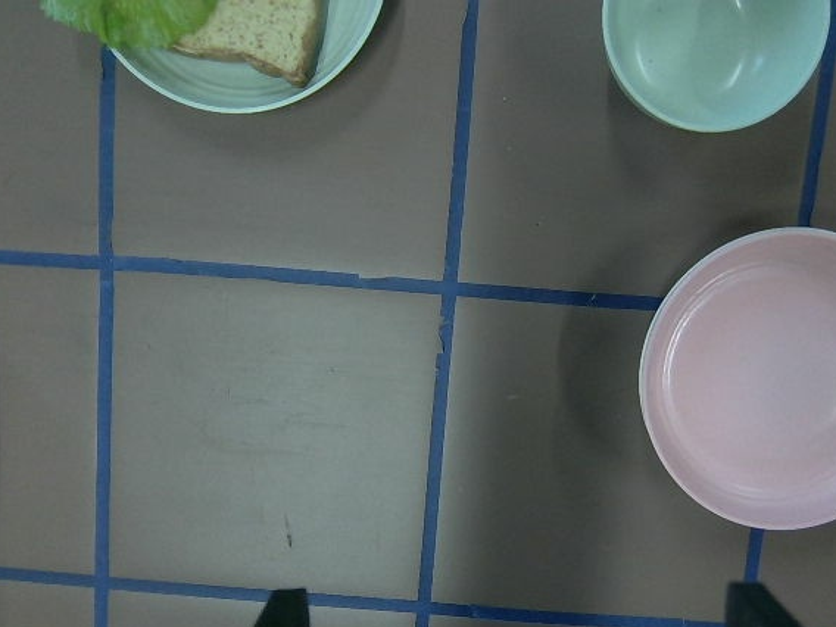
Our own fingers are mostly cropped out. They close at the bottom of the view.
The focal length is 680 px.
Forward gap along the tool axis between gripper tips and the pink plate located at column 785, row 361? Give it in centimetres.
33 cm.

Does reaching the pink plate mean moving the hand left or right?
Right.

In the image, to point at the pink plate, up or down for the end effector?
Up.

